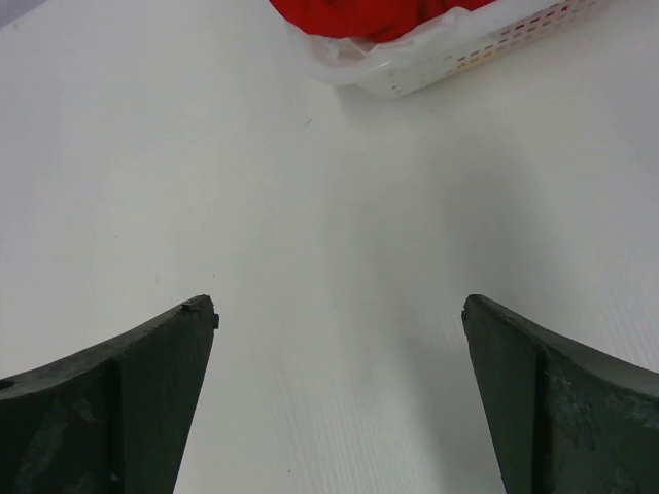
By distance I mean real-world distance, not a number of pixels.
Let me check the distance from pixel column 0, row 125 to pixel column 379, row 44. Spell it out. -> fifty-one centimetres
Let me check the distance from pixel column 151, row 227 to pixel column 98, row 136. Spell it out. -> fourteen centimetres
Let me check the distance from pixel column 259, row 206 to pixel column 161, row 395. Spell it out. -> thirty-one centimetres
